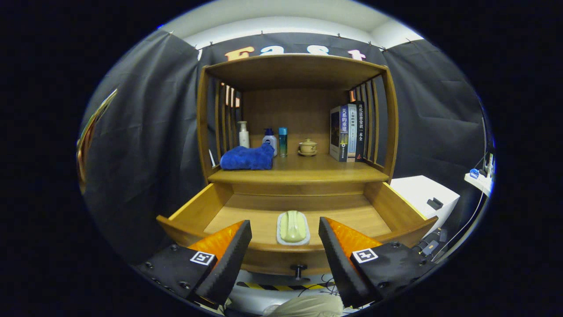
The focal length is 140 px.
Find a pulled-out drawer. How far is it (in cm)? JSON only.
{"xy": [193, 211], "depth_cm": 27.5}
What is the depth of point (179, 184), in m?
0.889
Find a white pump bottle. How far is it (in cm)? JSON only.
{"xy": [243, 134], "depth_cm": 59.7}
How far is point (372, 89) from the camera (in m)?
0.372
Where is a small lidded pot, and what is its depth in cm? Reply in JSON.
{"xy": [308, 146], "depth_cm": 60.9}
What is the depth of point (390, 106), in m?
0.301
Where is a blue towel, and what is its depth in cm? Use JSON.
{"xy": [247, 158], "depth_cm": 42.5}
